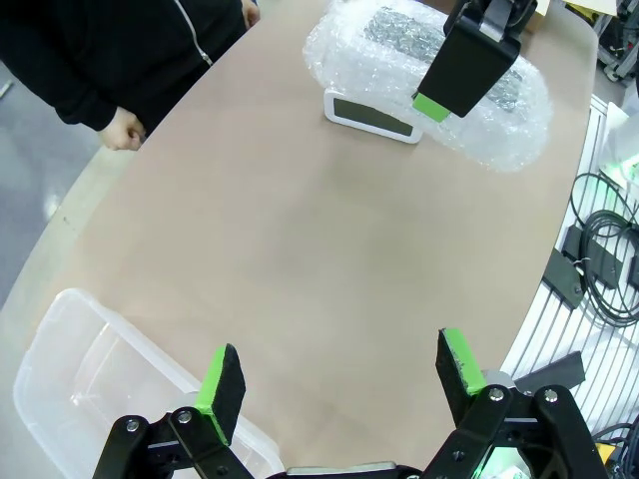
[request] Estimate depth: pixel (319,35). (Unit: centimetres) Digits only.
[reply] 21.7
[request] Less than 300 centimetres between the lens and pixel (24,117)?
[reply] Yes
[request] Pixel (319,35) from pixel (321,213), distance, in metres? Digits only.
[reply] 0.263
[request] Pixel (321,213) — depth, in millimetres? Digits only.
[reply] 460
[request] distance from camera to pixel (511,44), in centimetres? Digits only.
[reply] 11.2
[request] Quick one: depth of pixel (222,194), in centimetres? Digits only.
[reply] 47.5
